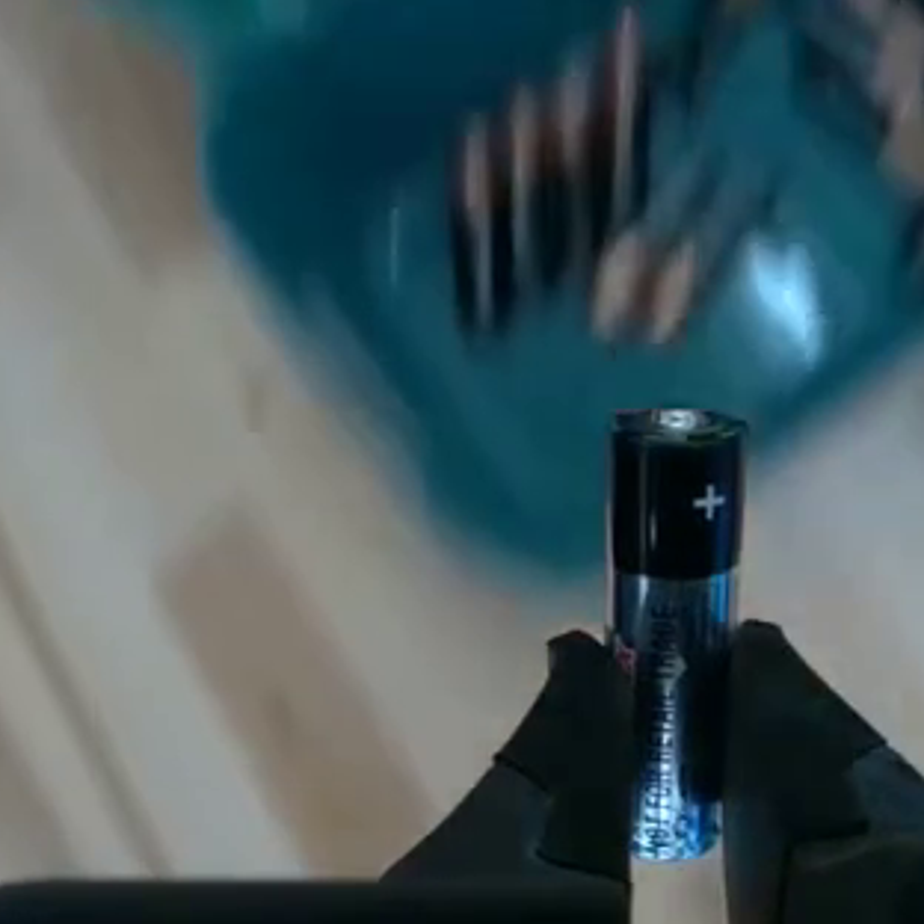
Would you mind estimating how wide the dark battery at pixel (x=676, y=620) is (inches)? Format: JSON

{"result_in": 0.5}

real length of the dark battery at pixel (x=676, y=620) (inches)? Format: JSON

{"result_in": 1.7}

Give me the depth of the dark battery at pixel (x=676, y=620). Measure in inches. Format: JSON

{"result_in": 3.7}

